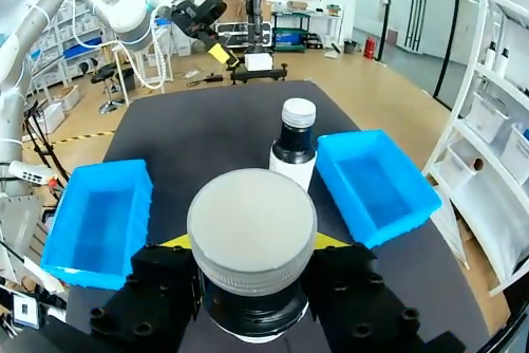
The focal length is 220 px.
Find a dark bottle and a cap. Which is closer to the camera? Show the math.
Dark bottle: at (294, 152), depth ~ 28.2 cm
Cap: at (299, 113), depth ~ 25.0 cm
Comparison: 25.0 < 28.2
Answer: cap
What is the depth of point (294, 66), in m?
3.191
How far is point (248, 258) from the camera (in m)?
0.061
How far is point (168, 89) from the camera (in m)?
2.537
